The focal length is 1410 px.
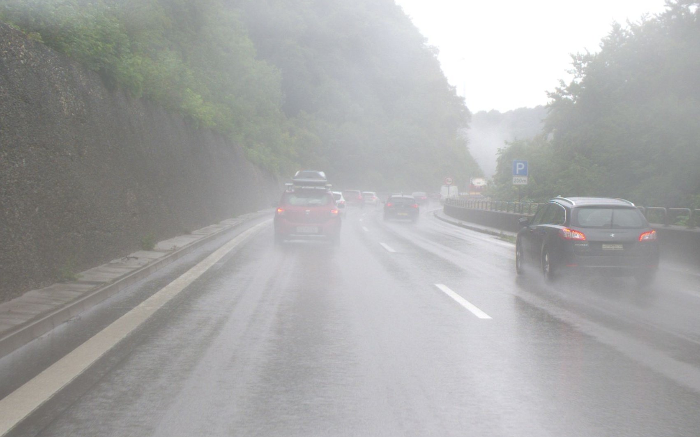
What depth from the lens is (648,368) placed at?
2137 centimetres

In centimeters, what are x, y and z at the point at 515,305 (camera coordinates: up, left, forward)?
(-331, -636, 5422)

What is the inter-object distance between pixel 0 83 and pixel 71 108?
5.15m

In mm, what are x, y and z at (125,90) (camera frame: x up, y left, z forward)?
(2887, 5065, 31769)

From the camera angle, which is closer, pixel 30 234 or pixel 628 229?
pixel 30 234

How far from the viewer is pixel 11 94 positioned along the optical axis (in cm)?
1888

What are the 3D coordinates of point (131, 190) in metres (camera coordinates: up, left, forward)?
(0.55, 4.32, 27.76)

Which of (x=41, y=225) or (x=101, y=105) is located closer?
(x=41, y=225)

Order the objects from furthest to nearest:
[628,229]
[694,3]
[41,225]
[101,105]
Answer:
[694,3]
[101,105]
[628,229]
[41,225]

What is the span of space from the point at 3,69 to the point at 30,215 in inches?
90.7

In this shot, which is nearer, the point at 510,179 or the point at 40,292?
the point at 40,292

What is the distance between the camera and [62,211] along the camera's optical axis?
20.1 m

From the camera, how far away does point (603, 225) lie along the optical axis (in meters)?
21.4

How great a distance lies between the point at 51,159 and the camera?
20.5 meters

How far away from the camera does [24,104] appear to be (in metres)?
19.8

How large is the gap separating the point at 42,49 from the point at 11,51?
2617 mm

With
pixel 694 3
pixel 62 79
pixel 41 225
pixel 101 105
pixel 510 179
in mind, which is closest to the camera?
pixel 41 225

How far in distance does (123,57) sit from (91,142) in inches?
283

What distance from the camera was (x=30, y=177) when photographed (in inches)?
734

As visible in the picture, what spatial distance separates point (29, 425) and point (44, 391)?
126 centimetres

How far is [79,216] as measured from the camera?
70.6 ft

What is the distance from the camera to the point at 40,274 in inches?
686

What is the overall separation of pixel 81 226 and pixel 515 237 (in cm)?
3006
